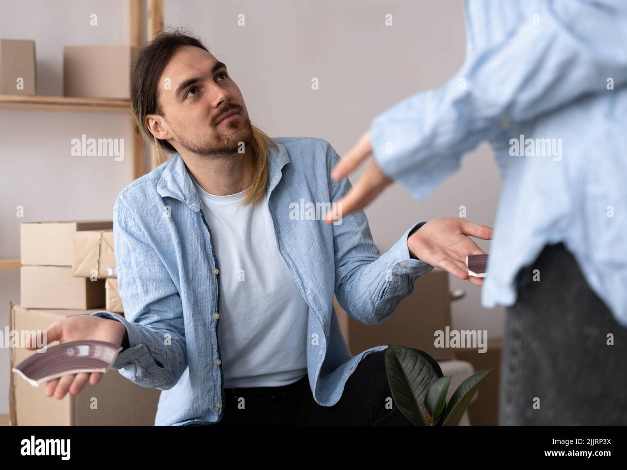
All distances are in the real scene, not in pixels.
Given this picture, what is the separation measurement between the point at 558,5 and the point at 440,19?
239cm

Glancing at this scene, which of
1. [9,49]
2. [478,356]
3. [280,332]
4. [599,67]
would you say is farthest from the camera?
[478,356]

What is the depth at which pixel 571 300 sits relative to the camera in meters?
0.52

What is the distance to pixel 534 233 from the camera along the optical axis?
51 centimetres

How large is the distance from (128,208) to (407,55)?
1726mm

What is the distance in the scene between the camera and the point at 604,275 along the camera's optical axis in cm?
49

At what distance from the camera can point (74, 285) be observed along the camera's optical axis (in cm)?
181

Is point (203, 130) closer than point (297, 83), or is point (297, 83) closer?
point (203, 130)

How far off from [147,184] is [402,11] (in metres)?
1.70

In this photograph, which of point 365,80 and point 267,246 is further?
point 365,80

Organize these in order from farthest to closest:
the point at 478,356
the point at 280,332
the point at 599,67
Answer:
the point at 478,356 > the point at 280,332 > the point at 599,67

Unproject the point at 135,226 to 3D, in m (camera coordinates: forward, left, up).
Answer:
(1.32, 0.37, 0.02)

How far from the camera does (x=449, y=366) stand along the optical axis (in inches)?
85.5

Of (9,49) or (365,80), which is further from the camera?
(365,80)

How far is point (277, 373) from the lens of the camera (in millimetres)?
1356

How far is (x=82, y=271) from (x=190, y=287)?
2.01ft

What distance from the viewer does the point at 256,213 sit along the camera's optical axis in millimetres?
1414

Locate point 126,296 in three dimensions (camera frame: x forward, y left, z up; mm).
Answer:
(1291, 387, -127)

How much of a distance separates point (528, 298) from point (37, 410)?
159cm

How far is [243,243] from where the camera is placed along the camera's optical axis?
1377 mm

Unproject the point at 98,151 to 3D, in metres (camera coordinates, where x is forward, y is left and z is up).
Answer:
(2.25, 0.78, 0.30)

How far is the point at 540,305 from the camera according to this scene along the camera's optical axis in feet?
1.73

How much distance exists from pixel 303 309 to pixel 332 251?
14 cm
